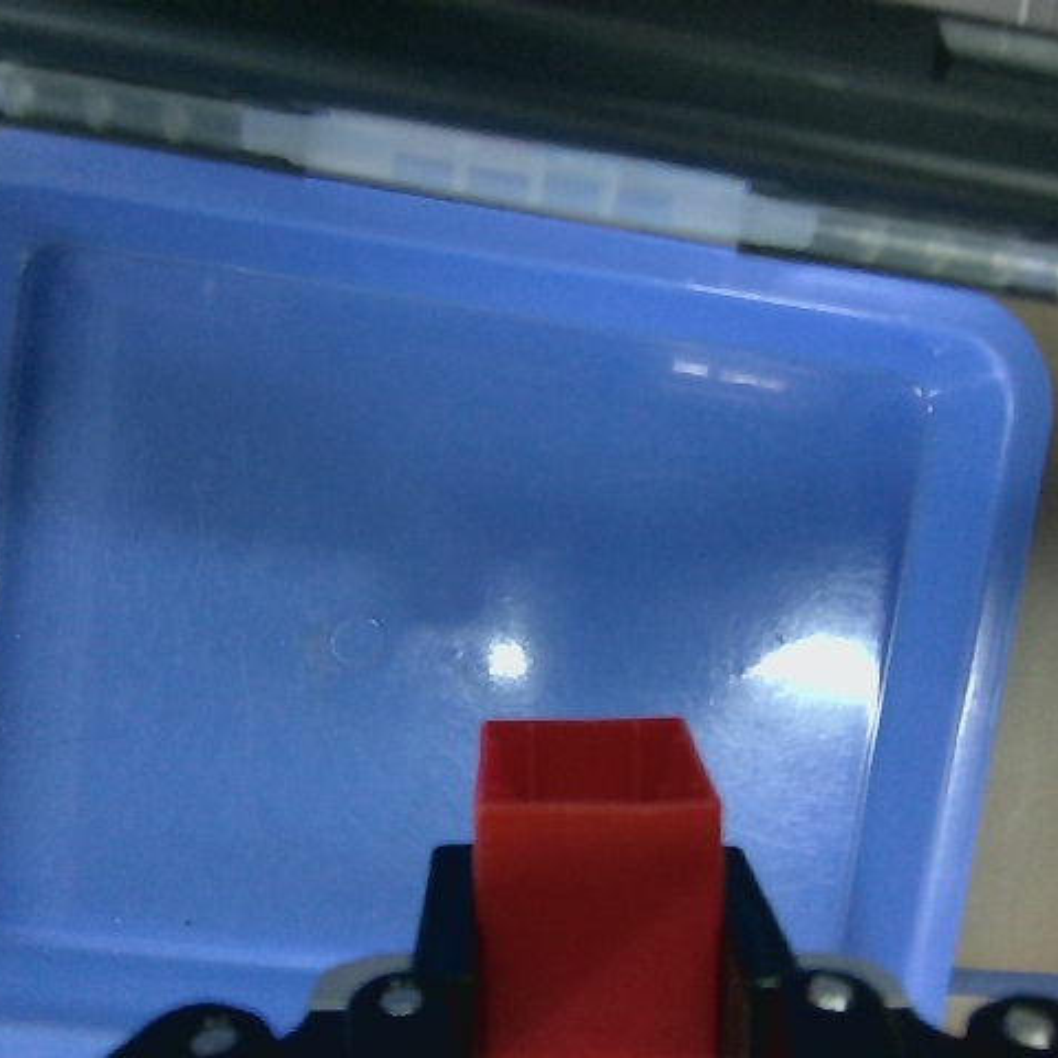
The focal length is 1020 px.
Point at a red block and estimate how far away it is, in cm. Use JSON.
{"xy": [598, 847], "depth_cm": 13.7}
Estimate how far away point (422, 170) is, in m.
0.15
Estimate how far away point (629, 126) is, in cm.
14.3
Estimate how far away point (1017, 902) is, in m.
0.35
